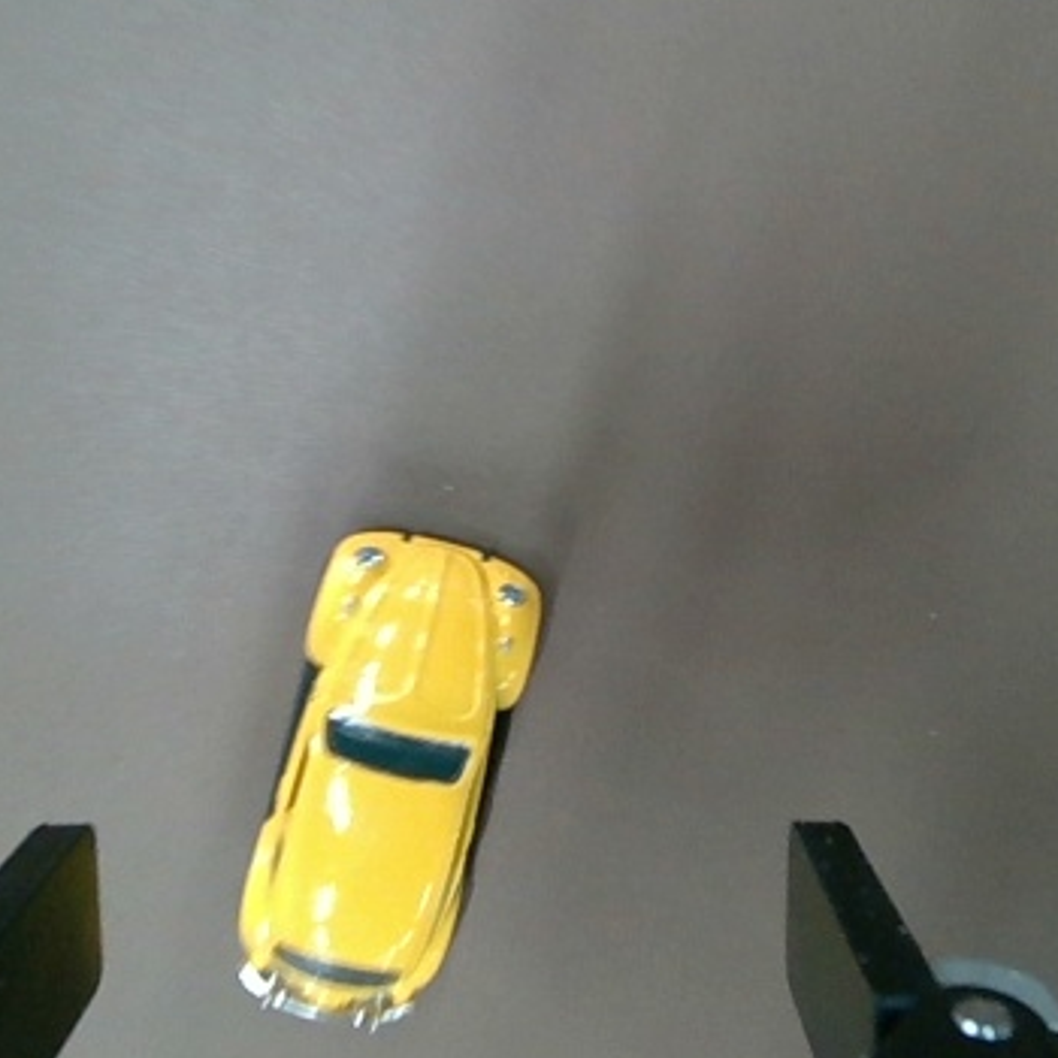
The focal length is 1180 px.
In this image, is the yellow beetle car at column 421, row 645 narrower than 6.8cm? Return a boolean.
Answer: True
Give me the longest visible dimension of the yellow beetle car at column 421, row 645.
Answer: 10.2cm
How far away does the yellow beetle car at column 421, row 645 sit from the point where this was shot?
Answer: 23.6cm
